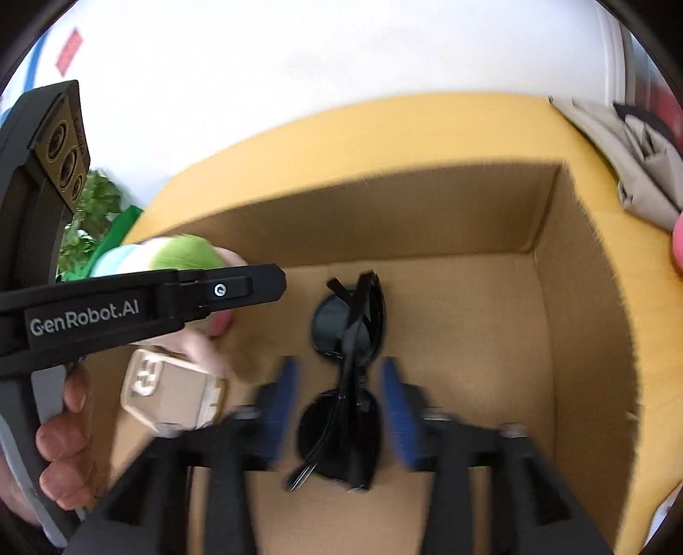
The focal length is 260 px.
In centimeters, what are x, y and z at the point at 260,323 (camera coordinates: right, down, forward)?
(-6.5, 2.4, 21.2)

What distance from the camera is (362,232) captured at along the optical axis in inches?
7.08

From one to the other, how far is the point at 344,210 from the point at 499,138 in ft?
0.915

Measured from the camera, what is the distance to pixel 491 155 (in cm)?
24.1

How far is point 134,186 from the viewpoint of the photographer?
74.5 centimetres

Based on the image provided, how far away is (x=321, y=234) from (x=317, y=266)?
0.132 feet

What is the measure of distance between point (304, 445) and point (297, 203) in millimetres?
151

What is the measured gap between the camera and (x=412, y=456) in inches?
2.41

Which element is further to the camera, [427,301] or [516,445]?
[427,301]

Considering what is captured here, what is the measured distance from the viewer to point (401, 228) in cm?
17.0

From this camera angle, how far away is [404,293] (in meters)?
0.181

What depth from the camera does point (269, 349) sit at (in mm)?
195

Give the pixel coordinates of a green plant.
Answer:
(94,205)

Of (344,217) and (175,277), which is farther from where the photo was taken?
(344,217)

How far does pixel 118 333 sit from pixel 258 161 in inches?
18.67

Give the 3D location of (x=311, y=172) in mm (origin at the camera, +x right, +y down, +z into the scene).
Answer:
(-36, -168, 333)

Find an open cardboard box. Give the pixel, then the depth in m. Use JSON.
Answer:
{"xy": [384, 222], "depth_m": 0.168}

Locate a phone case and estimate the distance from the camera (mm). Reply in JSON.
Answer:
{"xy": [167, 393], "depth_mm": 202}

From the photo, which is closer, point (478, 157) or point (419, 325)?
point (419, 325)

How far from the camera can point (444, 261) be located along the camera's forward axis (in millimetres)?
183

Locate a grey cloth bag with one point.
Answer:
(640, 171)
